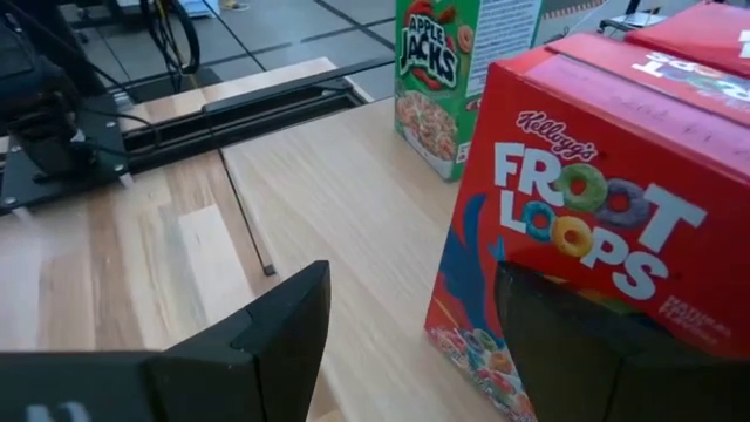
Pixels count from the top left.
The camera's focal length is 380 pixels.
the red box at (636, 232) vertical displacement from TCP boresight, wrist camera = 2.7 centimetres up
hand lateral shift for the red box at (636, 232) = 4.0 centimetres to the right
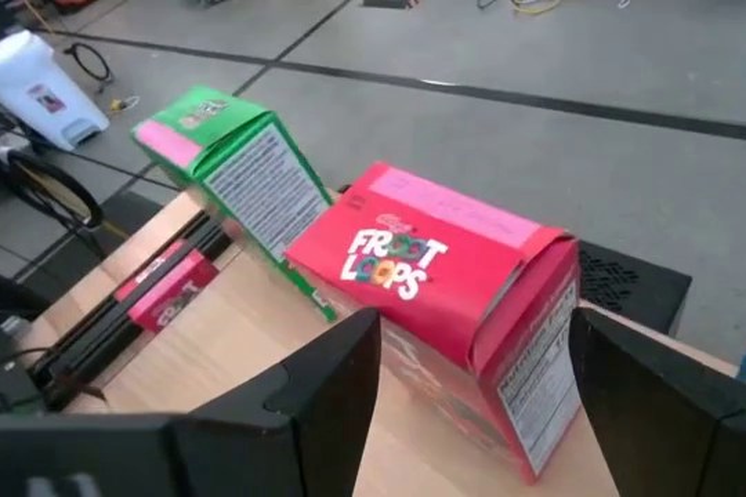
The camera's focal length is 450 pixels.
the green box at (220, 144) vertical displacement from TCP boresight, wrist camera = 3.3 centimetres up
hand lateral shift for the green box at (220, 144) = 9.7 centimetres to the left
